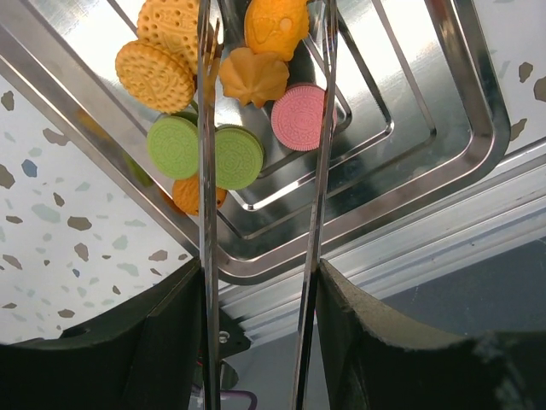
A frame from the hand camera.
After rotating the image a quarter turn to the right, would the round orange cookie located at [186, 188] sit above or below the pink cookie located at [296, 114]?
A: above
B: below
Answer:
A
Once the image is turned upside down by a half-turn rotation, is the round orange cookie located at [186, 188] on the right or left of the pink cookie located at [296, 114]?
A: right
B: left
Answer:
A
